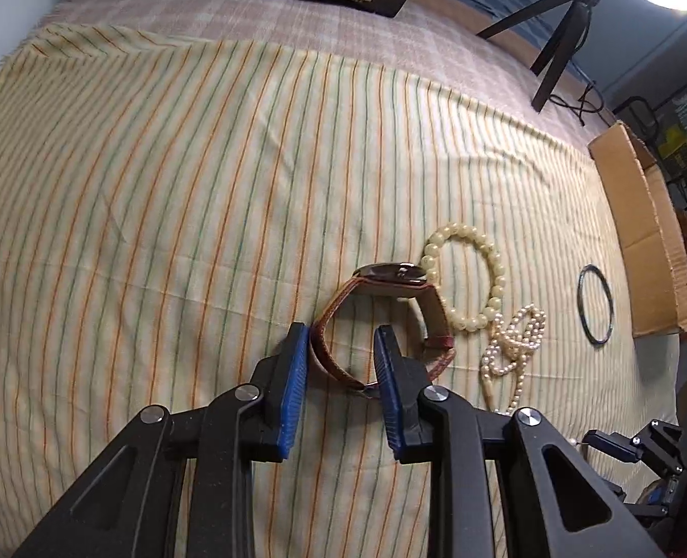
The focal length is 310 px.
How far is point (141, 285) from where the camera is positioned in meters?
0.110

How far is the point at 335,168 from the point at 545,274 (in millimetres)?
159

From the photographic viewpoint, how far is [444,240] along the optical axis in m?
0.162

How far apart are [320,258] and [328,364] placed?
4.7 centimetres

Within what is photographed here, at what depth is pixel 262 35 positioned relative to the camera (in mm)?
163

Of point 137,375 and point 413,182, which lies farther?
point 413,182

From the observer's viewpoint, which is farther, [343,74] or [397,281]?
[343,74]

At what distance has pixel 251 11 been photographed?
0.168 m

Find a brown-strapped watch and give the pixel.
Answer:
(388, 320)

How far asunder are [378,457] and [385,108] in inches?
7.70

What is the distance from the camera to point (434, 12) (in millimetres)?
257

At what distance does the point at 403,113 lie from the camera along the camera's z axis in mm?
179

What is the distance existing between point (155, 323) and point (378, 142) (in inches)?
5.78

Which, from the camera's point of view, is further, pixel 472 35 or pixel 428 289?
pixel 472 35

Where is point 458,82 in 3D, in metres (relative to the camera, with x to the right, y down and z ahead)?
(0.099, -0.164, 0.216)

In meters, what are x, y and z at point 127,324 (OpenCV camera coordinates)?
(-0.087, 0.020, 0.105)

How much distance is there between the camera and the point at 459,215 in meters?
0.174

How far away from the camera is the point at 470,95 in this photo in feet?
0.709
